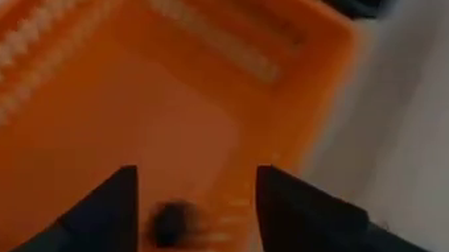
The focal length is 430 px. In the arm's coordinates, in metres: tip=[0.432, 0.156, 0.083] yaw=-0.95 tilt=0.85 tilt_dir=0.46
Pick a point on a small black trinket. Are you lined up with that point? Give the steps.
Small black trinket: pixel (168, 226)
Where the gripper would land if it went straight down: (166, 240)
Gap right in the image ≈ 0.000 m
Gap up in the image ≈ 0.006 m
Image right, in the arm's axes = (cos(yaw), sin(yaw)) = (cos(-0.95), sin(-0.95)) = (0.582, -0.813)
Image up, in the arm's axes = (-sin(yaw), cos(yaw)) = (0.813, 0.582)
Move = gap right * image right + gap up * image up = 0.000 * (0.582, -0.813) + 0.006 * (0.813, 0.582) = (0.005, 0.003) m
New position = tip + move = (0.432, 0.156) + (0.005, 0.003) = (0.437, 0.159) m
Distance to move = sqrt(0.005^2 + 0.003^2) = 0.006 m
Lined up (within 0.02 m)? 0.006 < 0.02, so yes
